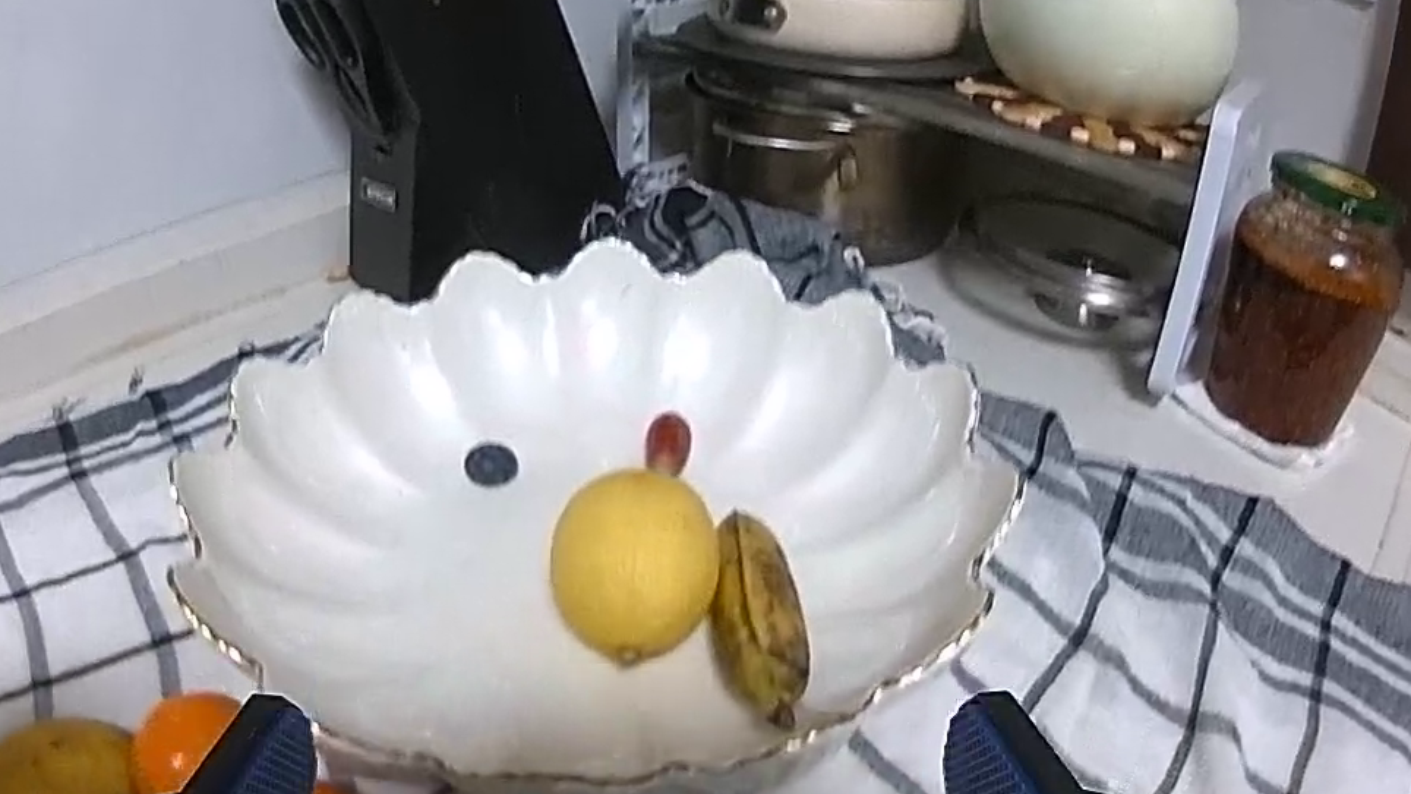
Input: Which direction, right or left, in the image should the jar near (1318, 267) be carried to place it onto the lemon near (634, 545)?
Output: Left
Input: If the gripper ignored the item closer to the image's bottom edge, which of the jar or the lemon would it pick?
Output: The jar
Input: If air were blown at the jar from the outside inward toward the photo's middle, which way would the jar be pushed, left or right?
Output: Left
